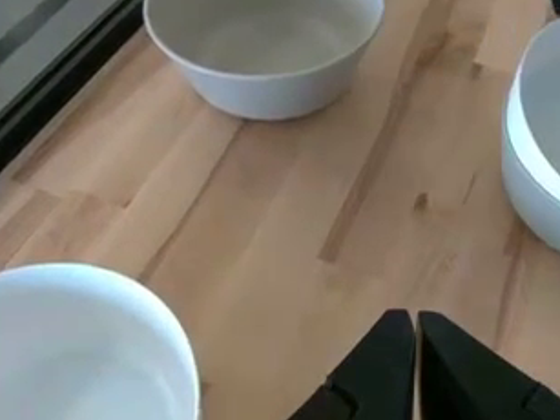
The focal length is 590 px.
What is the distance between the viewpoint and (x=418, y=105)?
425mm

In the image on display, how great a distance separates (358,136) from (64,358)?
0.232 metres

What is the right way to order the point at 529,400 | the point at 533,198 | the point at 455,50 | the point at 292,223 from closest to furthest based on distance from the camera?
the point at 529,400, the point at 533,198, the point at 292,223, the point at 455,50

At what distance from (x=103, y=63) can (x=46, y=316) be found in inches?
9.15

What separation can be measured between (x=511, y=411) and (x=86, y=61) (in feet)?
1.545

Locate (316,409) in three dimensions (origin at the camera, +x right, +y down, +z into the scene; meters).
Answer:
(0.004, 0.023, 0.067)

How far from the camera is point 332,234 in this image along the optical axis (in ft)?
1.236

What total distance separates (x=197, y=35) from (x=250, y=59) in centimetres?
4.4

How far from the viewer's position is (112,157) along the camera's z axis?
0.431m

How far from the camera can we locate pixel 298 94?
403mm

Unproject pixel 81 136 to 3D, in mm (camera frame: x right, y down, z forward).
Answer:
(-139, -52, 444)

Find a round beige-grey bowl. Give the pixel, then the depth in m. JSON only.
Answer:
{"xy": [263, 22], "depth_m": 0.486}

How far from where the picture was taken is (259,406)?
0.325 metres

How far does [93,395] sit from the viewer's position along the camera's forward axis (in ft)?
1.100

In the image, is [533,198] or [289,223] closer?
[533,198]

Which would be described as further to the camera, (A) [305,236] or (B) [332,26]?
(B) [332,26]

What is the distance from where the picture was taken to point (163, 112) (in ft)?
1.470

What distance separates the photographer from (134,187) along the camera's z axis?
41.5 centimetres
